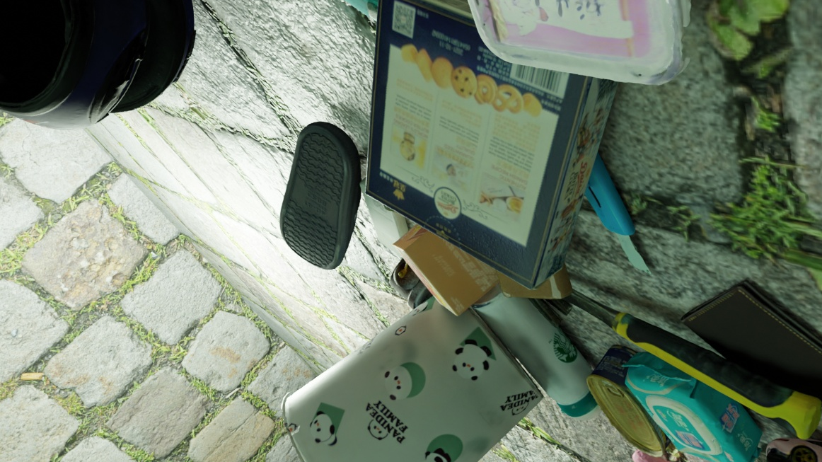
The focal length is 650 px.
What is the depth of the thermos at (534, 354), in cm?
78.6
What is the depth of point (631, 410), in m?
0.719
